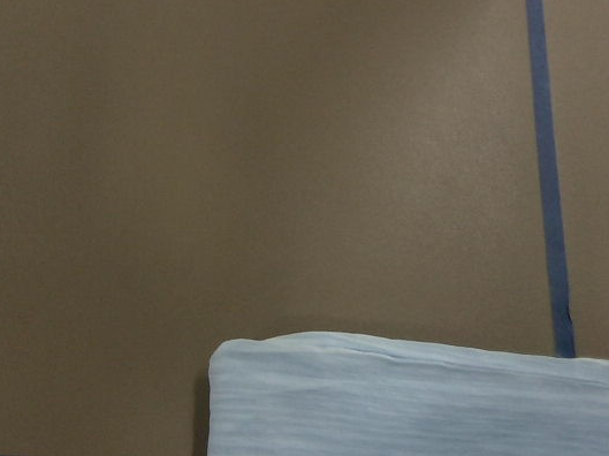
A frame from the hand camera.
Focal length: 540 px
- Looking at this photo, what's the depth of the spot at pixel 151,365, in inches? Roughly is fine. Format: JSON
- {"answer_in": 8}
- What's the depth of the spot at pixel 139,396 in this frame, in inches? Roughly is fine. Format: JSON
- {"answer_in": 8}
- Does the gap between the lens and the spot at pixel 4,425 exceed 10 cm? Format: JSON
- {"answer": true}
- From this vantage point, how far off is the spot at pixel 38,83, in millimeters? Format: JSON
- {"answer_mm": 235}
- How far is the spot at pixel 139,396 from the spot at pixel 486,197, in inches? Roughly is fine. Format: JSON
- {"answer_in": 7}
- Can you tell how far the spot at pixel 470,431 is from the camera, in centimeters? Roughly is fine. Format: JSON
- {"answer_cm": 21}
